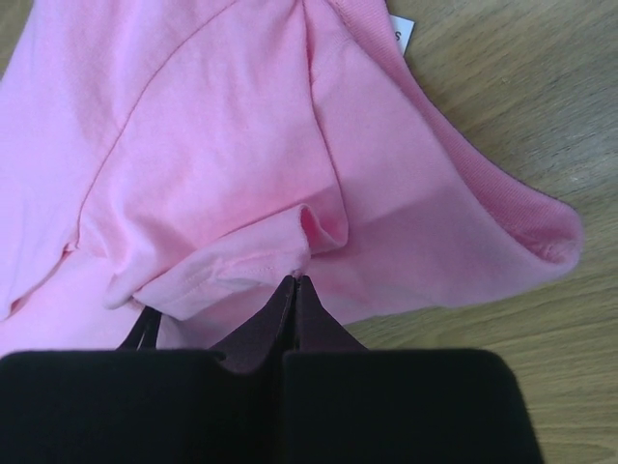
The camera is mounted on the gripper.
range to pixel 376,328: 7.7 inches.
more distant of pixel 261,69 / pixel 94,268: Pixel 94,268.
closest between pixel 435,217 and pixel 562,400: Pixel 435,217.
depth to pixel 444,280: 5.9 inches.
measured distance pixel 261,69 to pixel 376,328: 5.3 inches.
pixel 473,222 camera range: 5.3 inches.
3D distance between pixel 435,217 and pixel 473,222: 0.6 inches.
